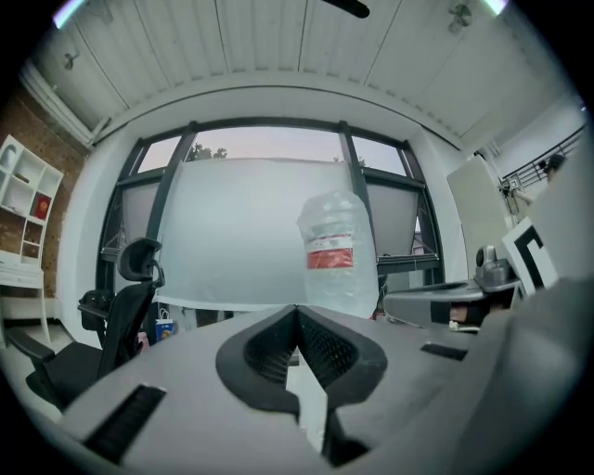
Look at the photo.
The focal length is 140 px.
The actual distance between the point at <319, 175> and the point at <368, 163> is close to 0.600 m.
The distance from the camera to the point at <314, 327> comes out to 0.084 m.
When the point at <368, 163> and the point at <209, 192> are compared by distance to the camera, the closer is the point at <209, 192>.
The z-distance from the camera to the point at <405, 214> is 1.195 m.
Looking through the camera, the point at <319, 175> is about 1.107 m away.
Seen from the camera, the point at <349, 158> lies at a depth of 1.132 m.
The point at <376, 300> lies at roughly 0.404 m from the camera.
